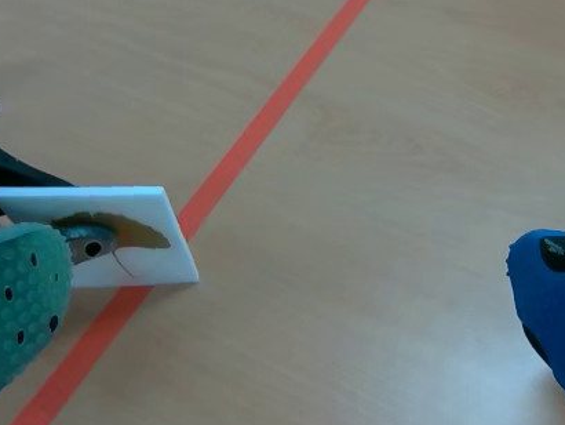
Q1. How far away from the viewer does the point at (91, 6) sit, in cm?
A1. 57.5

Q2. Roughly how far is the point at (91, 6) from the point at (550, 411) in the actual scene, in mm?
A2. 554

